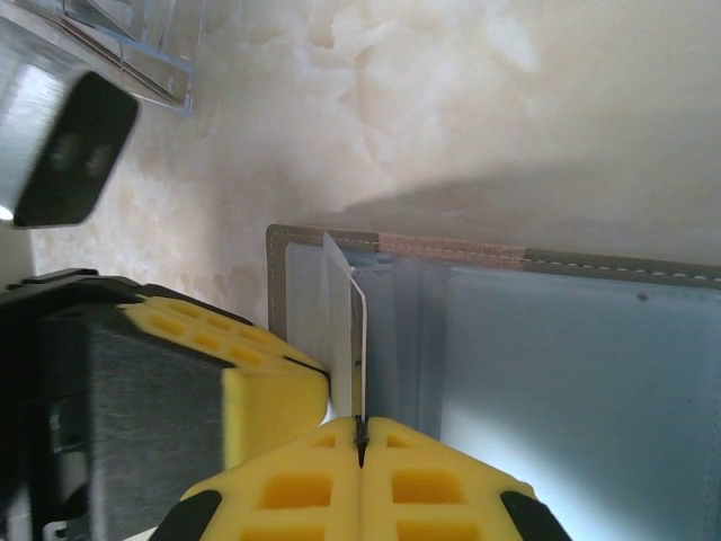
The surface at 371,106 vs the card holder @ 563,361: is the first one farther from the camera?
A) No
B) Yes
B
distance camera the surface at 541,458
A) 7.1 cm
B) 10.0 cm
B
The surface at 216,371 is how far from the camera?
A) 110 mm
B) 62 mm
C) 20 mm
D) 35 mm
A
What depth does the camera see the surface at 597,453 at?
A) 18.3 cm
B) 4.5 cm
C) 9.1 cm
C
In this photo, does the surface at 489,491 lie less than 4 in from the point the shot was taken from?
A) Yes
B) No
A
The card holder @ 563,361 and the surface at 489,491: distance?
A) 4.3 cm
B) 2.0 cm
A
